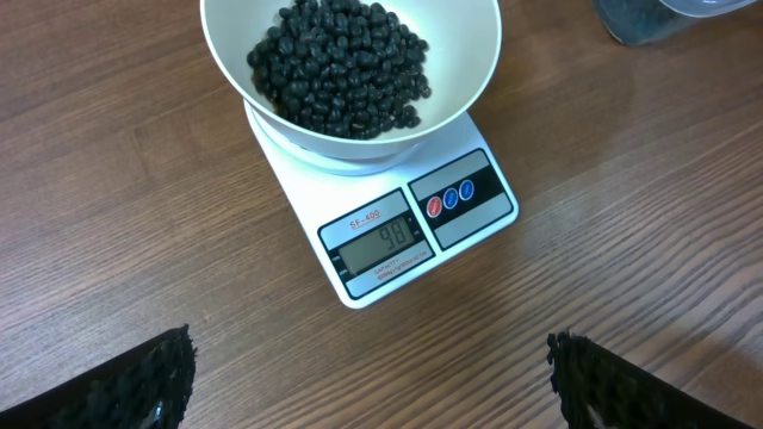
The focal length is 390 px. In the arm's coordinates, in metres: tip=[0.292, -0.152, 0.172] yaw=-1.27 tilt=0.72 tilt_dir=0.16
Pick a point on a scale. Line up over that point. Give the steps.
Scale: at (396, 212)
Where the gripper would land: (349, 329)
Gap right in the image ≈ 0.030 m
Gap up in the image ≈ 0.081 m
Image right, in the arm's axes = (cos(yaw), sin(yaw)) = (cos(-1.27), sin(-1.27)) = (0.296, -0.955)
Image up, in the arm's axes = (-sin(yaw), cos(yaw)) = (0.955, 0.296)
Move = gap right × image right + gap up × image up = 0.030 × (0.296, -0.955) + 0.081 × (0.955, 0.296) = (0.086, -0.005) m
Goal = tip + move = (0.292, -0.152) + (0.086, -0.005) = (0.378, -0.157) m
Length of the move = √(0.086² + (-0.005)²) = 0.086 m
Lined up before moving (within 0.02 m)? 0.086 ≥ 0.02, so no
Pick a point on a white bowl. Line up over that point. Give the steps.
White bowl: at (457, 24)
Where the gripper would land: (349, 329)
Gap right in the image ≈ 0.064 m
Gap up in the image ≈ 0.199 m
Image right, in the arm's axes = (cos(yaw), sin(yaw)) = (cos(-1.27), sin(-1.27)) = (0.296, -0.955)
Image up, in the arm's axes = (-sin(yaw), cos(yaw)) = (0.955, 0.296)
Move = gap right × image right + gap up × image up = 0.064 × (0.296, -0.955) + 0.199 × (0.955, 0.296) = (0.209, -0.002) m
Goal = tip + move = (0.292, -0.152) + (0.209, -0.002) = (0.501, -0.154) m
Length of the move = √(0.209² + (-0.002)²) = 0.209 m
Lined up before moving (within 0.02 m)? 0.209 ≥ 0.02, so no
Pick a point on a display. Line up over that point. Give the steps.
Display: at (388, 238)
Where the gripper would land: (349, 329)
Gap right in the image ≈ 0.025 m
Gap up in the image ≈ 0.061 m
Image right, in the arm's axes = (cos(yaw), sin(yaw)) = (cos(-1.27), sin(-1.27)) = (0.296, -0.955)
Image up, in the arm's axes = (-sin(yaw), cos(yaw)) = (0.955, 0.296)
Move = gap right × image right + gap up × image up = 0.025 × (0.296, -0.955) + 0.061 × (0.955, 0.296) = (0.066, -0.006) m
Goal = tip + move = (0.292, -0.152) + (0.066, -0.006) = (0.358, -0.158) m
Length of the move = √(0.066² + (-0.006)²) = 0.066 m
Lined up before moving (within 0.02 m)? 0.066 ≥ 0.02, so no
